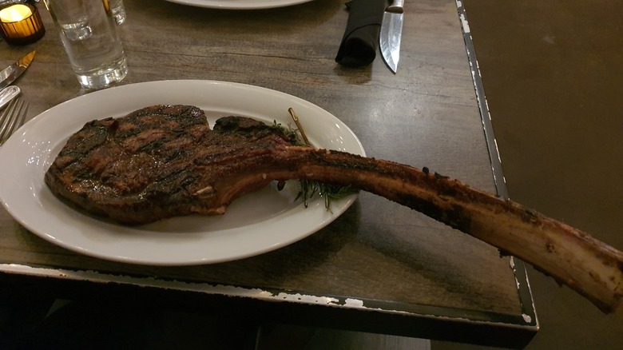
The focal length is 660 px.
**Before the grasp: does the rosemary sprig fit within a 80 millimetres grip aperture? True or false?**
true

**In the real world, how long is the grilled steak at pixel (163,163)? [millimeters]**
222 millimetres

